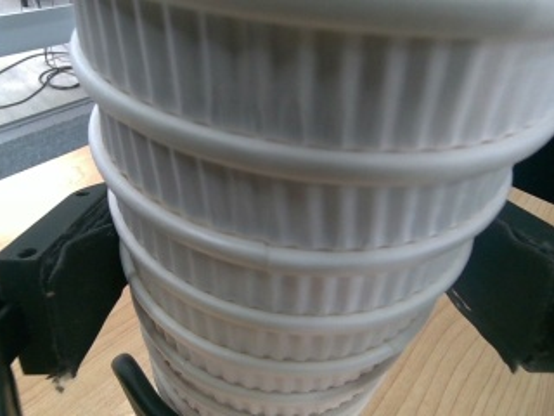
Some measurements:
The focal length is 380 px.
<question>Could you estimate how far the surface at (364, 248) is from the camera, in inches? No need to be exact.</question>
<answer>It's roughly 2 in from the lens.</answer>
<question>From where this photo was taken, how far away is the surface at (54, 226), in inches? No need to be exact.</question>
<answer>It's about 3 in away.</answer>
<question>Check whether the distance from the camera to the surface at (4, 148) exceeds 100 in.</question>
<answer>no</answer>
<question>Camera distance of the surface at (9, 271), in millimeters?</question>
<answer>The depth is 63 mm.</answer>
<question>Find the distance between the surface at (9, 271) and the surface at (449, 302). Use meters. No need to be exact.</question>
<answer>Roughly 0.31 m in a straight line.</answer>
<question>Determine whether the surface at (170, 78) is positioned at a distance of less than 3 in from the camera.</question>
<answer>yes</answer>
